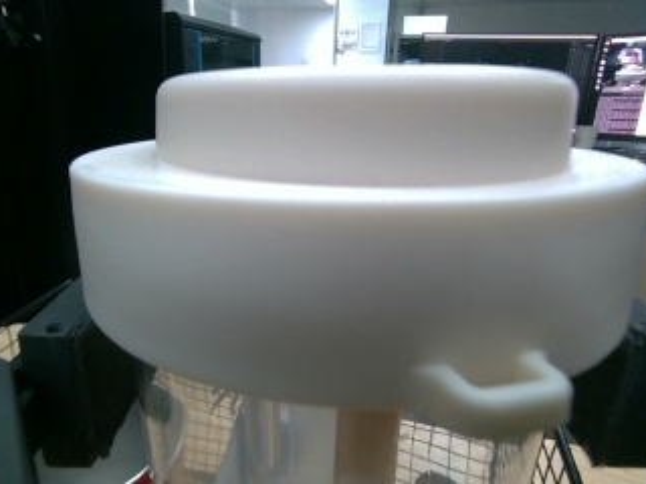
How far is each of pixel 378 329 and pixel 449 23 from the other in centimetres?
345.9

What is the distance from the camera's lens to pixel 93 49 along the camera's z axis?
1287mm

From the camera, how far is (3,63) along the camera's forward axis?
1172 millimetres

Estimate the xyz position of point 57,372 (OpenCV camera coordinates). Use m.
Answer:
(-0.041, 0.020, 0.065)

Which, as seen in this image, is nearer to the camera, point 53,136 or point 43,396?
point 43,396

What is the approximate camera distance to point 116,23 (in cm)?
126.2

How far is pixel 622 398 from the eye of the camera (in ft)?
0.235

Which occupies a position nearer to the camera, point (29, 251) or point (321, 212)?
point (321, 212)

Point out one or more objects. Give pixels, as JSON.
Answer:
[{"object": "clear cup", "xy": [289, 444]}, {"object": "lid", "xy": [360, 232]}]

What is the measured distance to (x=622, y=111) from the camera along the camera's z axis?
162.5 cm

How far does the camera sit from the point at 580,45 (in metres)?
1.610

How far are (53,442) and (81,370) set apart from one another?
1.6 centimetres

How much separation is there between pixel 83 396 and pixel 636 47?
1988 mm

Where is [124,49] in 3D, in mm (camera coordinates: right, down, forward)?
(-605, -588, 1289)

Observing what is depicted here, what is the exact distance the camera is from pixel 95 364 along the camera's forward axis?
68 millimetres

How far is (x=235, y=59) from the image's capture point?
164.9 centimetres

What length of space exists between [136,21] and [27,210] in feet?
2.239
